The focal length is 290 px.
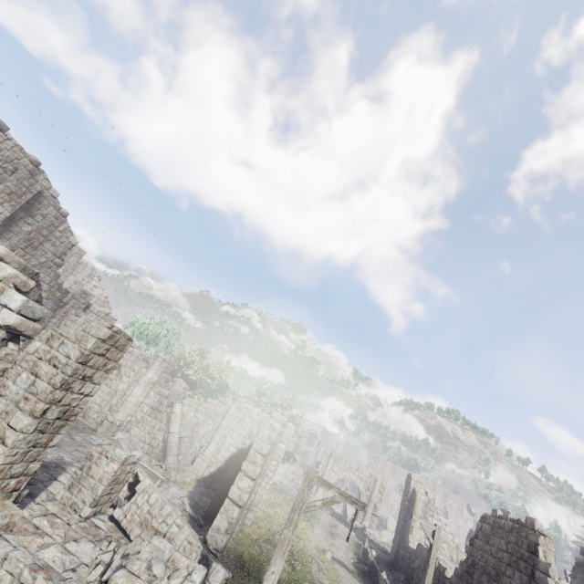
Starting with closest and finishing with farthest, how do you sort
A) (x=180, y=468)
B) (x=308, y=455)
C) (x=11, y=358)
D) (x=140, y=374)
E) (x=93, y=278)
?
1. (x=11, y=358)
2. (x=180, y=468)
3. (x=140, y=374)
4. (x=93, y=278)
5. (x=308, y=455)

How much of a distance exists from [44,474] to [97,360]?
300 inches

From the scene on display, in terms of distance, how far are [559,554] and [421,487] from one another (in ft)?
226

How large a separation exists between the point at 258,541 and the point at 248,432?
9113 mm

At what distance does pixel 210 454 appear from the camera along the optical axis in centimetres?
2277

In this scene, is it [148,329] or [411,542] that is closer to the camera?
[411,542]

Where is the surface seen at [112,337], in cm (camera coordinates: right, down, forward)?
(-472, 119, 768)

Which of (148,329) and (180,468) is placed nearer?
(180,468)

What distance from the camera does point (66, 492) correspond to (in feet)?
32.6

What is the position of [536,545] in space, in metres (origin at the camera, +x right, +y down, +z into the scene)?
(9.91, 10.28, 11.85)

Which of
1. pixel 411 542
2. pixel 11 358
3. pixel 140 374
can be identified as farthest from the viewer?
pixel 411 542

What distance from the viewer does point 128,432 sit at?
1947cm

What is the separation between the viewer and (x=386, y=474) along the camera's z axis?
60312mm

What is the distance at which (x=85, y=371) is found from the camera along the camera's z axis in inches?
287

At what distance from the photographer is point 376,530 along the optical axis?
5044 centimetres

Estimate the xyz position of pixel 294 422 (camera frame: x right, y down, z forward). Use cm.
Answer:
(25, 1398, 3139)

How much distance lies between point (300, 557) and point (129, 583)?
14.6 meters

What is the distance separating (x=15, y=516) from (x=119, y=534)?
4.97 meters

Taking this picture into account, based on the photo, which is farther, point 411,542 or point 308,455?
point 308,455

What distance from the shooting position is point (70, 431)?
55.5ft

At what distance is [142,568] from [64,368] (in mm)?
4565

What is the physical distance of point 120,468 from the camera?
1048cm

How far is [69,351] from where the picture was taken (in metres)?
7.10
